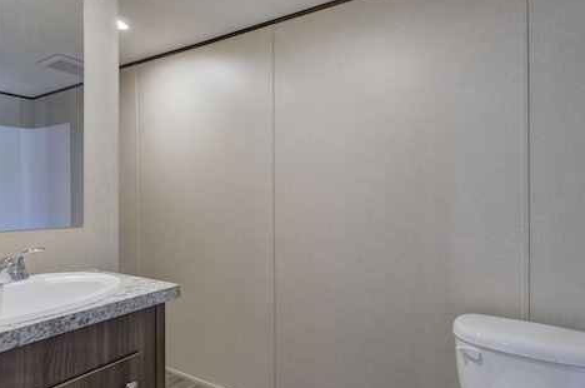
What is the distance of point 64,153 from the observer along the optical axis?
4.89 ft

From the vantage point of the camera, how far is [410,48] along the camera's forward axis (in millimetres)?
1621

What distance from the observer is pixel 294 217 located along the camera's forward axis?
201 centimetres

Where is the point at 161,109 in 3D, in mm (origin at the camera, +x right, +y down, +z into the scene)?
(-947, -626, 2695)

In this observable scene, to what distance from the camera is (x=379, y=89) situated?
5.61 ft

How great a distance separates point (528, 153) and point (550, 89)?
267mm

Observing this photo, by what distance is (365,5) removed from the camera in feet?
5.79

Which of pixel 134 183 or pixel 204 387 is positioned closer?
pixel 204 387

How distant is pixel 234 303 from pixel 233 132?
3.64 feet

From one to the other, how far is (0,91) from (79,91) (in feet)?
0.99

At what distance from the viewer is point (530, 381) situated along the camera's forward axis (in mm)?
1062

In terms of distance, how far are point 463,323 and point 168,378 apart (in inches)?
88.0

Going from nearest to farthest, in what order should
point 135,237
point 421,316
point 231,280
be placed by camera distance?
point 421,316, point 231,280, point 135,237

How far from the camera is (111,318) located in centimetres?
110

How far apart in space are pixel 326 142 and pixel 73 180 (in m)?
1.16

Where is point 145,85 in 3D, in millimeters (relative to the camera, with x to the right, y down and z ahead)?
(-1107, -832, 2815)

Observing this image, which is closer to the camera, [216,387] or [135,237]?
[216,387]

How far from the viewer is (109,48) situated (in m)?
1.65

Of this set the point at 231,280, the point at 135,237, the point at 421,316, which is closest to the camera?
the point at 421,316

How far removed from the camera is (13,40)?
1330 mm

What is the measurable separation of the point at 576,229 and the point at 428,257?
0.60m

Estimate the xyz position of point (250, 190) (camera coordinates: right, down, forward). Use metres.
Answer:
(-0.25, -0.02, 2.20)

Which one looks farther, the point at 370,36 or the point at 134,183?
the point at 134,183
